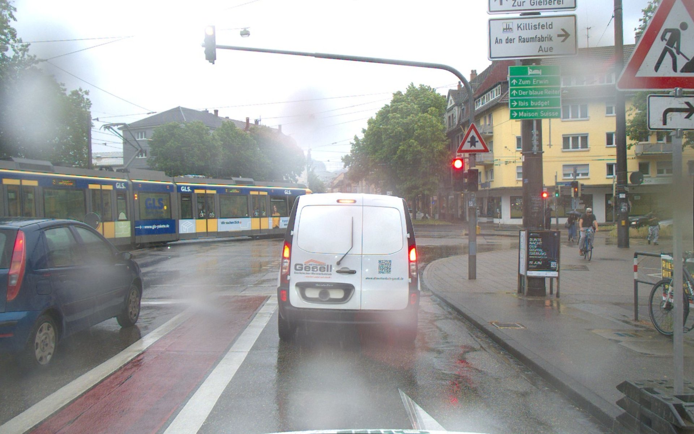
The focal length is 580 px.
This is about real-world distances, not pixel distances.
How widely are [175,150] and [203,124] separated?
6.17 metres

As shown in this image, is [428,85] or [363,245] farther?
[428,85]

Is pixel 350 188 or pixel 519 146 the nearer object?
pixel 350 188

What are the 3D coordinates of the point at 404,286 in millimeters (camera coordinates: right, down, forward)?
(608, 819, 6873)

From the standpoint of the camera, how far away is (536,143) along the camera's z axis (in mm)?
11614

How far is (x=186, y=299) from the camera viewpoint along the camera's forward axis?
10548mm

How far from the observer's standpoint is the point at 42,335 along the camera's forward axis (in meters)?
5.53

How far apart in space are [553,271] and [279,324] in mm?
6795

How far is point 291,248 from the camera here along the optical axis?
22.7 feet

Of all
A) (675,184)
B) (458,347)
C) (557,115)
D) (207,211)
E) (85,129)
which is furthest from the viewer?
(85,129)

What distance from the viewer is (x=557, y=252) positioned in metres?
11.5

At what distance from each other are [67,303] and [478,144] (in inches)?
437

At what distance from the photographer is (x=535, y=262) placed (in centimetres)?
1158

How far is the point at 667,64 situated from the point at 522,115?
7751 mm

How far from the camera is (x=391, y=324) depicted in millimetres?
6899

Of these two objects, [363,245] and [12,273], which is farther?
[363,245]

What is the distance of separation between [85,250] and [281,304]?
2.32 metres

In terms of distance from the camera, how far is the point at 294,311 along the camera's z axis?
269 inches

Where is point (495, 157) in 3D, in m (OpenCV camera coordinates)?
(2.89, -1.09, 11.85)

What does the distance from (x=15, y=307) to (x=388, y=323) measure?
3.81 metres

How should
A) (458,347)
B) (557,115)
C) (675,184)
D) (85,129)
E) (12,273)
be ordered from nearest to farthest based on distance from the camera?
(12,273)
(458,347)
(557,115)
(675,184)
(85,129)

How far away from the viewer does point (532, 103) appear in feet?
37.1

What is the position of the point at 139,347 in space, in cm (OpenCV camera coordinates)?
(-248, 149, 680)
